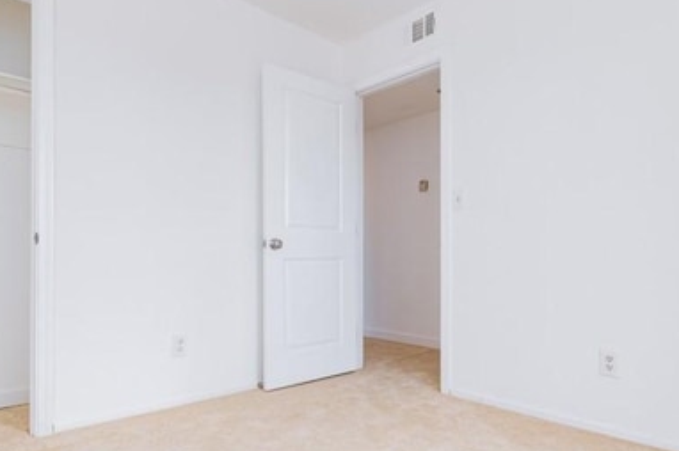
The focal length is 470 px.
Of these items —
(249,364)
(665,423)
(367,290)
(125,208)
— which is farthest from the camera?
(367,290)

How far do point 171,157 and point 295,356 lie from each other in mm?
1380

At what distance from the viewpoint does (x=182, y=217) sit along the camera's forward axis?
260cm

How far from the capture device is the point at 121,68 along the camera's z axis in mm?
2432

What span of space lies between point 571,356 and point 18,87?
313cm

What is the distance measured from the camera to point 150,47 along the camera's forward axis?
2.55 m

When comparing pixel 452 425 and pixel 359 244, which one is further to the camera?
pixel 359 244

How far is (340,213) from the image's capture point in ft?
10.6

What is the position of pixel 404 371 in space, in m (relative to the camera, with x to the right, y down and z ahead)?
(0.46, 1.04, 3.27)

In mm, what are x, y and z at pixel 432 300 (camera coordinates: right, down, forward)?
(894, 734, 4459)

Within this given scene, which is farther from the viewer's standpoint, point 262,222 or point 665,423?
point 262,222

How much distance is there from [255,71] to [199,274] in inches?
51.5

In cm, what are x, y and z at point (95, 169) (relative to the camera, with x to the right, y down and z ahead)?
(-118, -26, 231)

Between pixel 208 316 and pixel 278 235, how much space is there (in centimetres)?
63

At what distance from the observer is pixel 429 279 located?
14.9 feet

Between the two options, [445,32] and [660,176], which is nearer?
[660,176]

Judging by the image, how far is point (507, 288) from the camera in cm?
245

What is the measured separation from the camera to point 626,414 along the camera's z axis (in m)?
1.99

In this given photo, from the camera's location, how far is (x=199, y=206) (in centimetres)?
268

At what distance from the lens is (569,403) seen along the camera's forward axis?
2.17 meters

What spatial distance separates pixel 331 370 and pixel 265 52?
210 centimetres

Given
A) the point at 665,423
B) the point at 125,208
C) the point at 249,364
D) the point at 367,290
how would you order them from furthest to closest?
1. the point at 367,290
2. the point at 249,364
3. the point at 125,208
4. the point at 665,423

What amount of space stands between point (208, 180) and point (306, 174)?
0.63 metres
